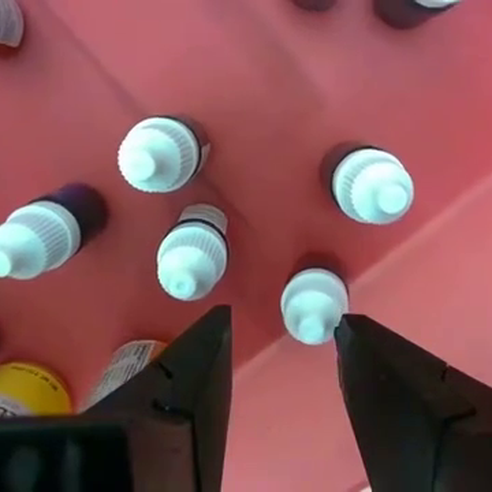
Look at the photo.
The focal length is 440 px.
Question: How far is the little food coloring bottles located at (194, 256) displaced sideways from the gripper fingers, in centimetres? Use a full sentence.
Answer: The side-to-side move that centers the gripper on the little food coloring bottles located at (194, 256) is 2.3 cm left.

